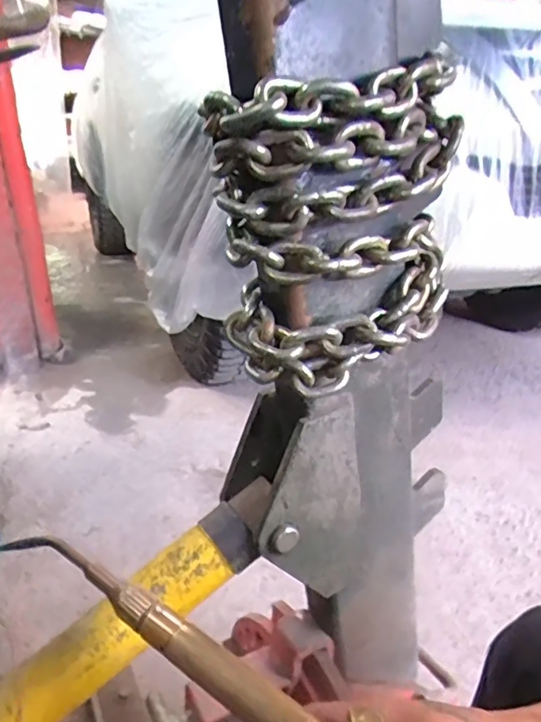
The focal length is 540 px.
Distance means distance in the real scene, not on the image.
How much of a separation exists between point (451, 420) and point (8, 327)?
5.198 feet

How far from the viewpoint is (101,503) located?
1313 mm

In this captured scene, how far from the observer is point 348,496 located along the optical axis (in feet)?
1.60

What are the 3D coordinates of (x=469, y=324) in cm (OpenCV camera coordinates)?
(88.5, -16.3, 237.7)

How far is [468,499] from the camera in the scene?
1.33 metres

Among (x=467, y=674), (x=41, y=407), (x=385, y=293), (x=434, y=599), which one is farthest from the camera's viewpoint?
(x=41, y=407)

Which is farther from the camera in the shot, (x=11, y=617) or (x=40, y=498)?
(x=40, y=498)

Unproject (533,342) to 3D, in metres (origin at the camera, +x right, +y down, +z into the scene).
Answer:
(1.120, -0.081, 2.272)

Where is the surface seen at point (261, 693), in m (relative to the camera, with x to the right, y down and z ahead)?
(-0.006, 0.205, 0.326)

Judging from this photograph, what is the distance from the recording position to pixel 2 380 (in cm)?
196.9

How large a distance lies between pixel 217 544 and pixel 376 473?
0.535 feet

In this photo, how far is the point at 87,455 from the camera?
1500mm

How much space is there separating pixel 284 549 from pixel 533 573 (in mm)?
913

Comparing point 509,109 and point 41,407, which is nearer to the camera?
point 509,109

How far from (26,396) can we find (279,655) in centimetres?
150.3

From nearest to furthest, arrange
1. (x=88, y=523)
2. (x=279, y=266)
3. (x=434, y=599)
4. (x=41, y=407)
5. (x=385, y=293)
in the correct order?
(x=279, y=266)
(x=385, y=293)
(x=434, y=599)
(x=88, y=523)
(x=41, y=407)

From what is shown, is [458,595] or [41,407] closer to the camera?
[458,595]

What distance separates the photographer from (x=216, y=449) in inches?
59.94

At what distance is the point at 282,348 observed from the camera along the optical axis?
0.41m

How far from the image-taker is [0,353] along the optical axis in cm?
196.3

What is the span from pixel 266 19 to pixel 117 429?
1434 mm

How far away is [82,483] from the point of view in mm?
1396

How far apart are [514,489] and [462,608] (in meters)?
0.45
